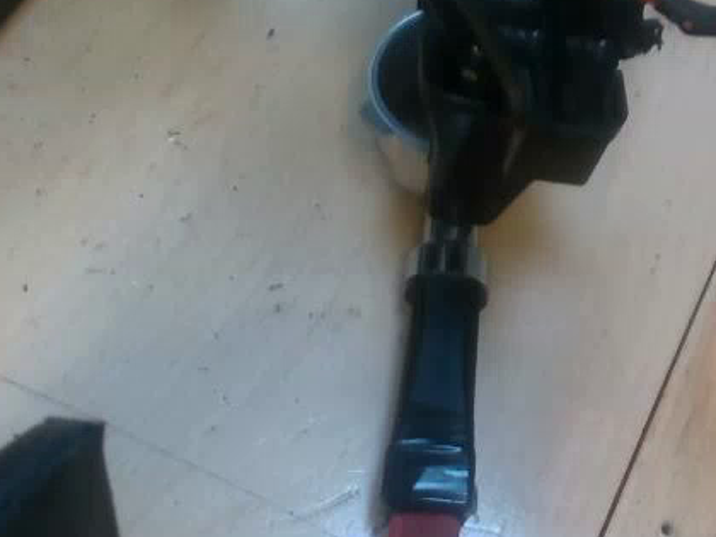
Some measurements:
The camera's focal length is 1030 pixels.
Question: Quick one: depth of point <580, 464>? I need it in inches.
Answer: Roughly 12.5 inches.

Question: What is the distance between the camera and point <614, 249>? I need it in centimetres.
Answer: About 34.5 centimetres from the camera.

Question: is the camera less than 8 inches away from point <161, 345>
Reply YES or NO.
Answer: NO

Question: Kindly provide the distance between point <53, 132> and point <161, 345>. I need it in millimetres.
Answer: Around 84 millimetres, point to point.

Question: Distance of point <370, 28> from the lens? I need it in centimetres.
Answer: The depth is 37.6 centimetres.

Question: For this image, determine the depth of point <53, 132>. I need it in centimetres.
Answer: Approximately 35.2 centimetres.

